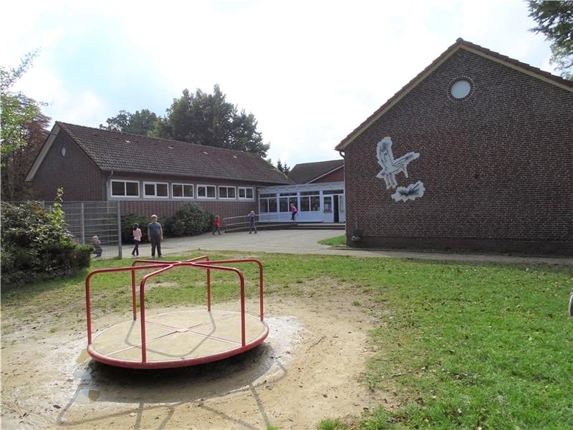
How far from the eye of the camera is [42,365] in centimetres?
520

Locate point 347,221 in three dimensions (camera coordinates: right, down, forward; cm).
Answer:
(260, 29, 1791)

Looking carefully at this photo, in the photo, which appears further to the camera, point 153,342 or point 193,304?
point 193,304

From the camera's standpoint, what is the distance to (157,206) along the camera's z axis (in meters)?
26.2

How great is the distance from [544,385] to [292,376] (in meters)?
2.43

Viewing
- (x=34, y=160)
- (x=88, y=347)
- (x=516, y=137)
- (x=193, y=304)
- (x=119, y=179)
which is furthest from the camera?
(x=34, y=160)

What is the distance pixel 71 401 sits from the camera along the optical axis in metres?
4.22

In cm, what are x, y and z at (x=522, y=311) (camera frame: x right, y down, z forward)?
(362, 148, 646)

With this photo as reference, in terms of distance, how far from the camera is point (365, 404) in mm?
3803

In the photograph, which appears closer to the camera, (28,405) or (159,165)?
(28,405)

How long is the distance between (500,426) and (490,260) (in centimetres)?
1024

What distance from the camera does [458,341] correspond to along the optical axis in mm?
5176

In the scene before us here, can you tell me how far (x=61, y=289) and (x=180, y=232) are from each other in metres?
16.0

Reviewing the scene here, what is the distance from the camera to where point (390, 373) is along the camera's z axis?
442 centimetres

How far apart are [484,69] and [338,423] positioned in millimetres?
14930

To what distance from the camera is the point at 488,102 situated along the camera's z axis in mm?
14852

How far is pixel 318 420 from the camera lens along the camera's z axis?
11.8 ft

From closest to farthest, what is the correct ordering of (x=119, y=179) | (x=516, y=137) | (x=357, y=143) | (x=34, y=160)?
(x=516, y=137)
(x=357, y=143)
(x=119, y=179)
(x=34, y=160)

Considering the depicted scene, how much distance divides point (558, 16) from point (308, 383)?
23.8m

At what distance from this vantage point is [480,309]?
263 inches

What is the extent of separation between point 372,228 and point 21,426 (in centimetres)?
1487

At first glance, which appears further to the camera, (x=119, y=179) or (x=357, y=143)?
(x=119, y=179)

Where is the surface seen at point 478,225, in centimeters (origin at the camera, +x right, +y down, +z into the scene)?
(685, 37, 1505)
